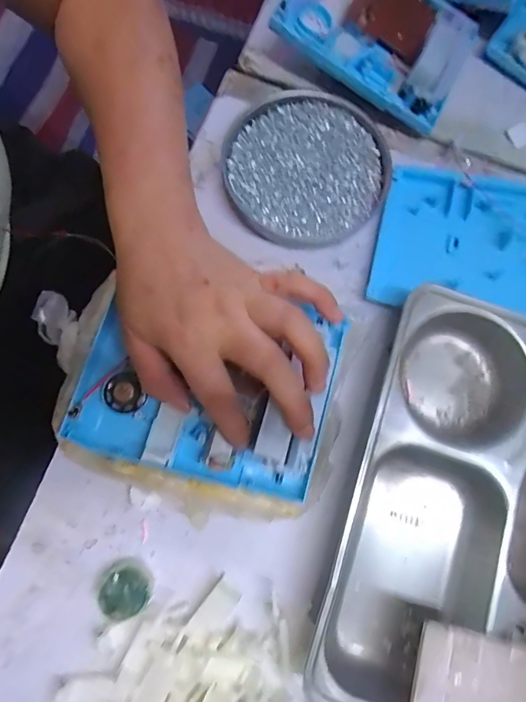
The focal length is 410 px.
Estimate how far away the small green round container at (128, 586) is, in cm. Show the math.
Endpoints: (124, 558), (124, 620)
Physical span: about 4.1 cm
Span in pixels = 620 - 558 = 62 px
Depth = focal length * physical span / span in pixels = 410 * 4.1 / 62 = 27.1 cm
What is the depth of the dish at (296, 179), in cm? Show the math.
Endpoints: (222, 169), (391, 169)
Physical span: about 14.5 cm
Span in pixels = 391 - 222 = 169 px
Depth = focal length * physical span / span in pixels = 410 * 14.5 / 169 = 35.2 cm
